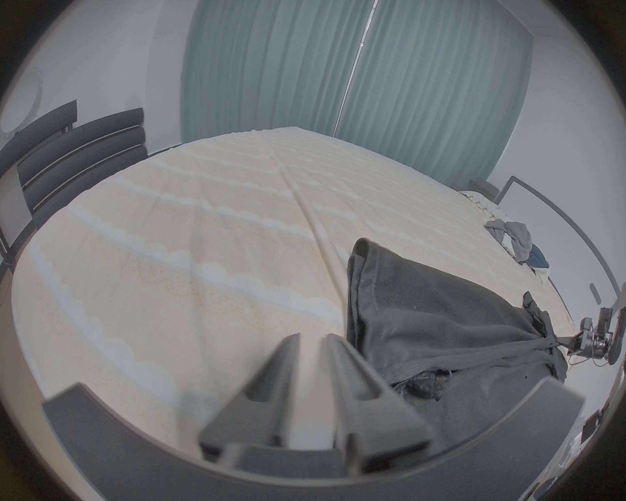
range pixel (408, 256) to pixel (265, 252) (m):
0.169
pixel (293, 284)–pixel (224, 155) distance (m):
0.339
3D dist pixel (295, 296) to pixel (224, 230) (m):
0.091
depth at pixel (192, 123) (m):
1.390
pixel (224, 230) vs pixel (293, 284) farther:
pixel (224, 230)
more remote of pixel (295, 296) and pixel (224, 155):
pixel (224, 155)
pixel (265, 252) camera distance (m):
0.139
